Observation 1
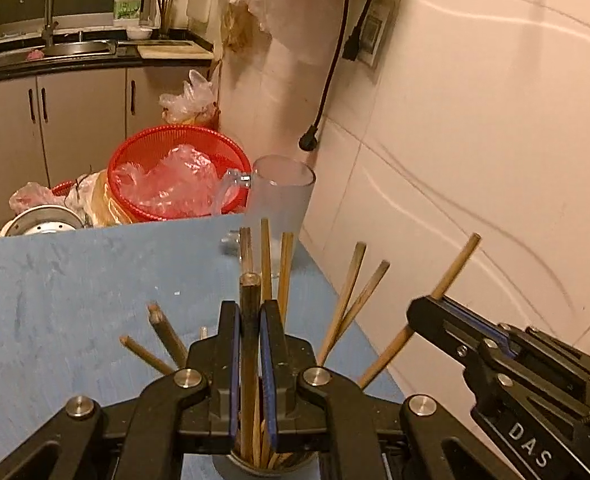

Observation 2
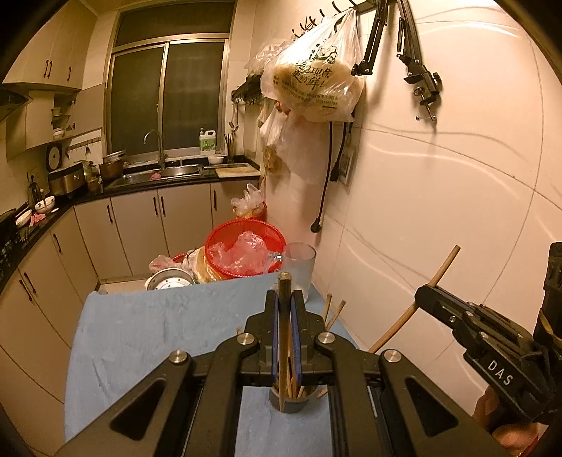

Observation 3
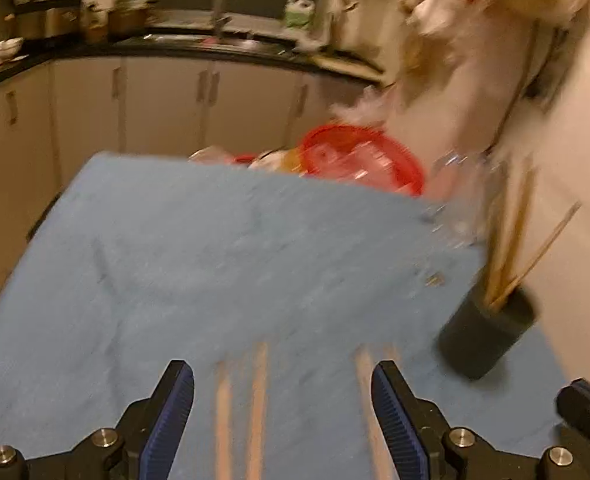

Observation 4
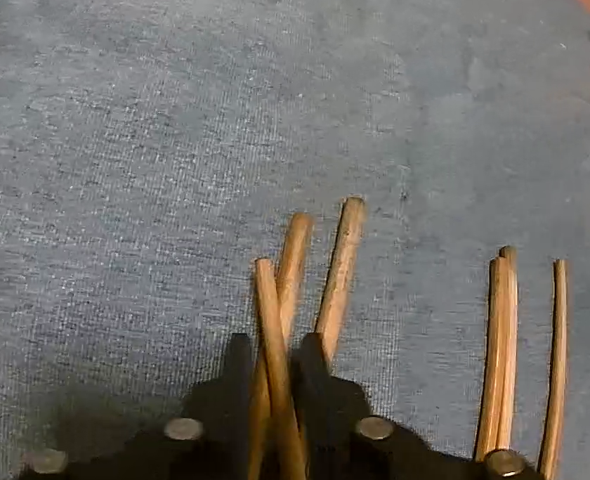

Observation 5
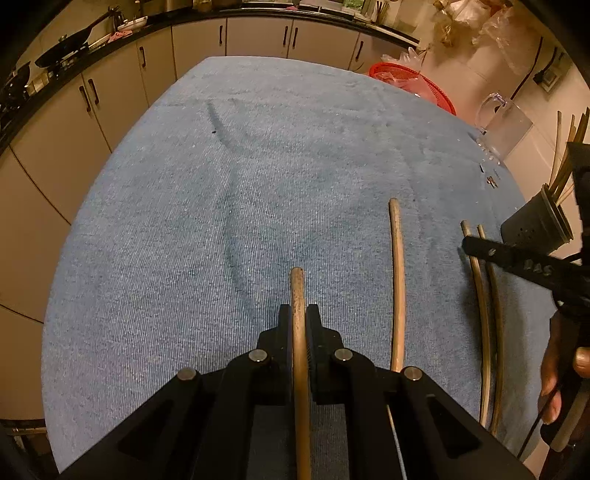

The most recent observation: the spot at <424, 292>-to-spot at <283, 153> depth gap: 4 cm
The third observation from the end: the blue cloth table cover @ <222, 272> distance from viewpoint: 38 cm
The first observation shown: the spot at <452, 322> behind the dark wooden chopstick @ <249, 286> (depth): 3 cm
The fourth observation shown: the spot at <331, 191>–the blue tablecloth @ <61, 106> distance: 10 cm
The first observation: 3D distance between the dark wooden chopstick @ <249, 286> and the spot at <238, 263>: 37 cm
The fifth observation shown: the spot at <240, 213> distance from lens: 15 cm
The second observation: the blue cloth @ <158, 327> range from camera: 42 cm
